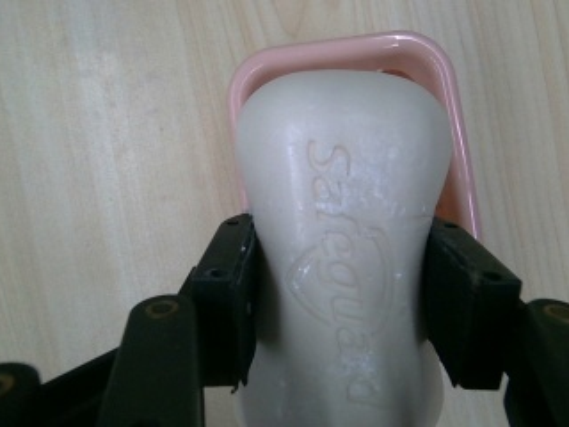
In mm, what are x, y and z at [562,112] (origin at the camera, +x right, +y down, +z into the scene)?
(127, -46, 171)

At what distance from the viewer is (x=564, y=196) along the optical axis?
17.1 centimetres

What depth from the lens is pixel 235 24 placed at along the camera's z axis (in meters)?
0.172

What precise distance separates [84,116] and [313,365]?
0.156m

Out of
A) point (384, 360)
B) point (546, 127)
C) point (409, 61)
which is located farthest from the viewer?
point (546, 127)

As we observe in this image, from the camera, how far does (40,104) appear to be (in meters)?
0.173

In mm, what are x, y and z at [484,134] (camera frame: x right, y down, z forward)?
(91, -36, 171)

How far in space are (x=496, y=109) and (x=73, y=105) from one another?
0.620 ft

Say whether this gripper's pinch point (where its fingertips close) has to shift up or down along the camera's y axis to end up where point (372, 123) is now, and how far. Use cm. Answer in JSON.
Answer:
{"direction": "up", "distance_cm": 2.2}

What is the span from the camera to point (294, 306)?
7.0 centimetres

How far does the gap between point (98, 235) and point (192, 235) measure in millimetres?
41

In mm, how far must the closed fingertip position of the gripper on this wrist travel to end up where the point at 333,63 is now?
68

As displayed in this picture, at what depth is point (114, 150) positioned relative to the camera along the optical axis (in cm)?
17.2

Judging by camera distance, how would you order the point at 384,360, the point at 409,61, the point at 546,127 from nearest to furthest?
the point at 384,360
the point at 409,61
the point at 546,127

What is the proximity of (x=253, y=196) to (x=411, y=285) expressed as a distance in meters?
0.034

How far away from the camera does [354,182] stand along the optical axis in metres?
0.067

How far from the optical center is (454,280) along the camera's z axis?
0.222 ft

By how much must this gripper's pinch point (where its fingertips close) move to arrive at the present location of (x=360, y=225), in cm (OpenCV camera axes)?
(0.0, -0.4, -4.5)

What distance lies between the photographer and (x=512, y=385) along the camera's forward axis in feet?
0.206

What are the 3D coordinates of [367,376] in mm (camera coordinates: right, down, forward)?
(14, 28, 66)

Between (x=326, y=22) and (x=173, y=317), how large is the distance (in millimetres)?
155

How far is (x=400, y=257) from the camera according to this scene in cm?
6.9

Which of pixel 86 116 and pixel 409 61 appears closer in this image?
pixel 409 61

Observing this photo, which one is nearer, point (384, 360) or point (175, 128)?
point (384, 360)

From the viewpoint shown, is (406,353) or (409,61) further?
(409,61)

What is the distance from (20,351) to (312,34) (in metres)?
0.189

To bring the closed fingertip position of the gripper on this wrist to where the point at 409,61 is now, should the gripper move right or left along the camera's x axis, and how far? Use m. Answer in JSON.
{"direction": "right", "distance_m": 0.034}
